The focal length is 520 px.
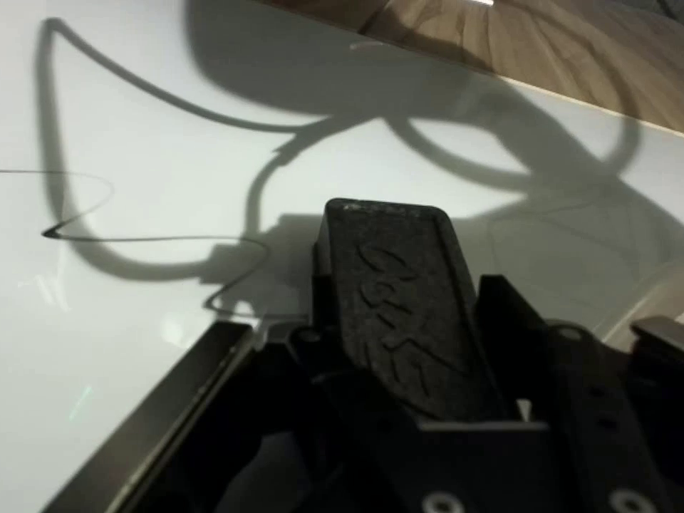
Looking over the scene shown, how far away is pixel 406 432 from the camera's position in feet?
0.283

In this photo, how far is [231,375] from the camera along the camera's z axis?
10.7 cm

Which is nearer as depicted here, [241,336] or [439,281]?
[241,336]

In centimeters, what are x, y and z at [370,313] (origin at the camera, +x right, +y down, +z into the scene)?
(0.9, 1.7, 15.8)

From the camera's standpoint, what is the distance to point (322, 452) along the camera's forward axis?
0.103 meters

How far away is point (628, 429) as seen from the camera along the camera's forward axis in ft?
0.295

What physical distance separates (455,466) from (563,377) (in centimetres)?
3.1

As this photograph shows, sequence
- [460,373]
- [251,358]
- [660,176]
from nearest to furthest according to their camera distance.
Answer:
[251,358]
[460,373]
[660,176]

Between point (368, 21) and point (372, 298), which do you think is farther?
point (368, 21)

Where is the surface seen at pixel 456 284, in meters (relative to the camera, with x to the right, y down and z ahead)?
(0.037, 0.009, 0.170)

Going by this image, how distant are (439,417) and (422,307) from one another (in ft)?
0.123

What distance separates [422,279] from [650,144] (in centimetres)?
41.9

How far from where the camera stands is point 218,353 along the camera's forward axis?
112 millimetres

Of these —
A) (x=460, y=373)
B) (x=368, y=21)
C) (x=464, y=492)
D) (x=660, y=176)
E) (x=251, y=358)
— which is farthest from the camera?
(x=368, y=21)

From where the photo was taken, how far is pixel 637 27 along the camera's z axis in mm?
894

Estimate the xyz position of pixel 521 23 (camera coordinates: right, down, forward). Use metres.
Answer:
(0.238, -0.309, 0.706)

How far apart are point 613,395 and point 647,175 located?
0.395 m

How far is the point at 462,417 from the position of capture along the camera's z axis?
13.6 centimetres

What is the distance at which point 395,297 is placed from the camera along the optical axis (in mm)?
164

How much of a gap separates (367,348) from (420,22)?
0.534 metres

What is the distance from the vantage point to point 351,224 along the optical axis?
18.4 cm

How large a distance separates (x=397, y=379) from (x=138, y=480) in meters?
0.078

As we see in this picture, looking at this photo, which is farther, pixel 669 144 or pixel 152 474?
pixel 669 144
